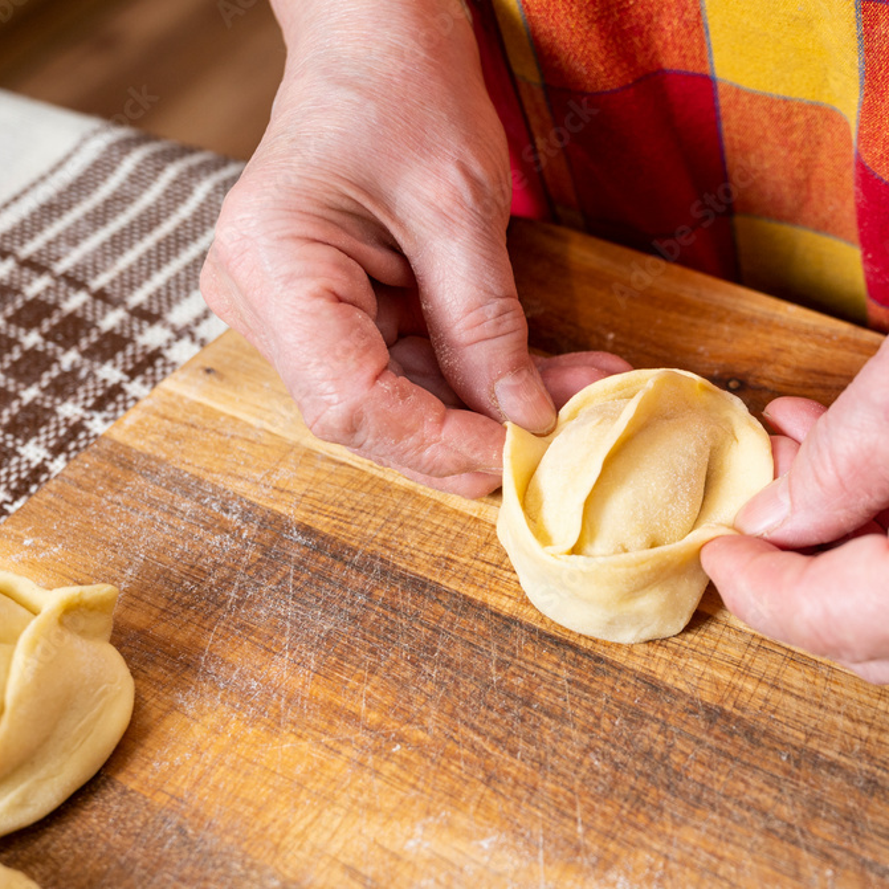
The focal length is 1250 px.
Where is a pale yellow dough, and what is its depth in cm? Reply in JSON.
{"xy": [629, 500], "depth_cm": 27.6}
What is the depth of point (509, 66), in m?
0.344
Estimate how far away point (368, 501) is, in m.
0.309
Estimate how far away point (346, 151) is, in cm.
28.8
